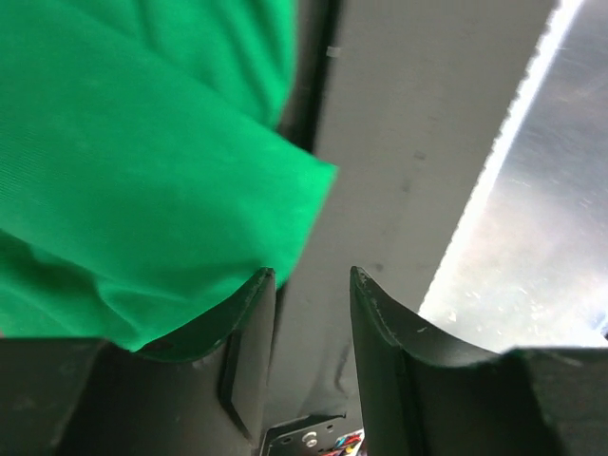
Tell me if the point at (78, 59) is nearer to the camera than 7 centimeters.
no
